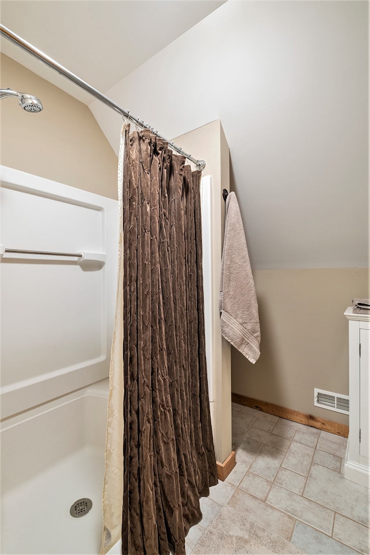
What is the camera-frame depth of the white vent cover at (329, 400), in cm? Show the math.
Opposite edges: (313, 397), (349, 406)
Real size parallel to the image plane: about 28.4 cm
Apparent size = sqrt((349 - 313)^2 + (406 - 397)^2) = 37 px
Focal length: about 260 px
Depth = focal length * real size / apparent size = 260 * 28.4 / 37 = 199.6 cm
